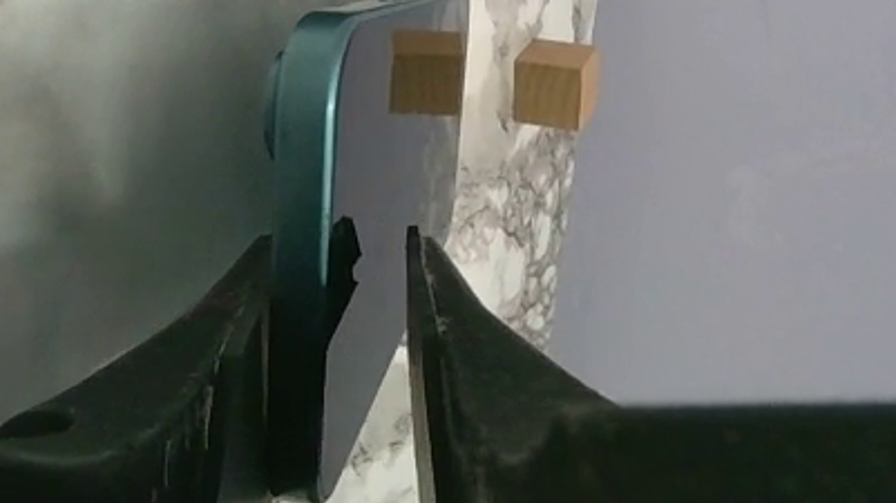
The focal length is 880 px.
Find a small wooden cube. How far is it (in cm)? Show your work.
Position in the image: (559, 74)
Opposite edges: (551, 126), (560, 43)
Apparent span = √((560 - 551)² + (126 - 43)²) = 83 px
Actual span ≈ 3.1 cm
Depth = focal length × actual span / apparent span = 880 × 3.1 / 83 = 32.9 cm
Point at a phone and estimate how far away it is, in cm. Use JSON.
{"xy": [365, 164], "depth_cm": 14.0}
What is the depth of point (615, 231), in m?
0.468
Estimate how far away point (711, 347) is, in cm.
45.3
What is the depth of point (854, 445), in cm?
3.3
